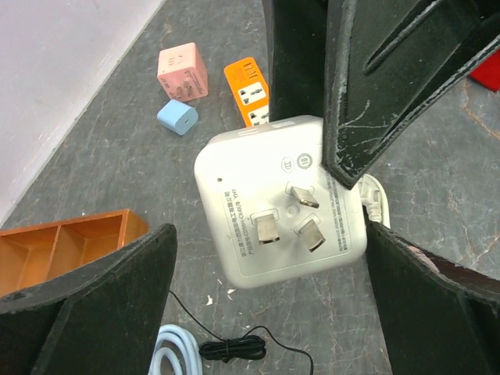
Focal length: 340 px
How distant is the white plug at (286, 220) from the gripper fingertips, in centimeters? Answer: 3.3 centimeters from the fingertips.
